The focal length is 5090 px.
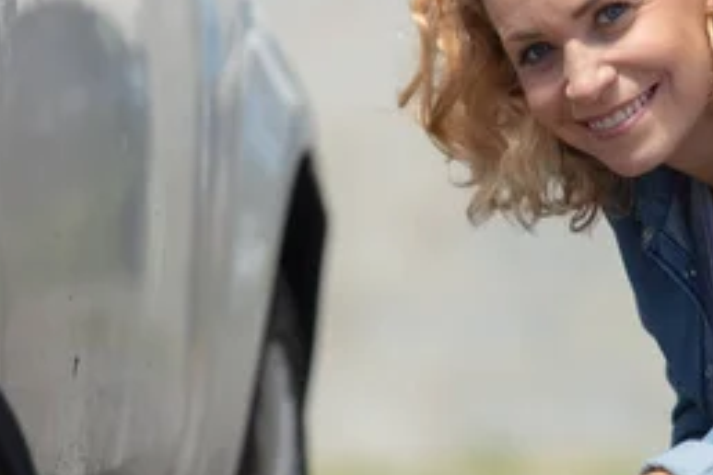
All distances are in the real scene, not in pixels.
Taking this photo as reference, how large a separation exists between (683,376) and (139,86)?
2.29 feet

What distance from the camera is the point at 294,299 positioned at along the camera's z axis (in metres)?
6.08

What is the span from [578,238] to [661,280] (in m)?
10.2

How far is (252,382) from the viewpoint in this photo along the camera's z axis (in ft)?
18.0

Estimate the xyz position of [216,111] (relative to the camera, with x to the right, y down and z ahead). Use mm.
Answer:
(-146, -131, 5328)

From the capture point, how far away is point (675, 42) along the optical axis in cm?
409

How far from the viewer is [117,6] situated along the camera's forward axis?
473cm

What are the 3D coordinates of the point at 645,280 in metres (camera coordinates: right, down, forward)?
(0.25, 0.04, 4.40)

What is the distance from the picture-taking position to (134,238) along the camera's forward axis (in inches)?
186

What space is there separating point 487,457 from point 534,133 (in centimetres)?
1034

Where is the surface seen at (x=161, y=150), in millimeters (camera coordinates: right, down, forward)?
(-187, -84, 4907)

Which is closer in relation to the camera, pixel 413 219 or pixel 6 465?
pixel 6 465

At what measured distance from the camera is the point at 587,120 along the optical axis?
4143 millimetres

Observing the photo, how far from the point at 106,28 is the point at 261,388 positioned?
115 centimetres

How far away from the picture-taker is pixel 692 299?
14.2 ft

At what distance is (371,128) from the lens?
14.9 m

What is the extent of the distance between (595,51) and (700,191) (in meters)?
0.25

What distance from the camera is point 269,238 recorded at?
560 centimetres

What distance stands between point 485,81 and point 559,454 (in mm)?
10259
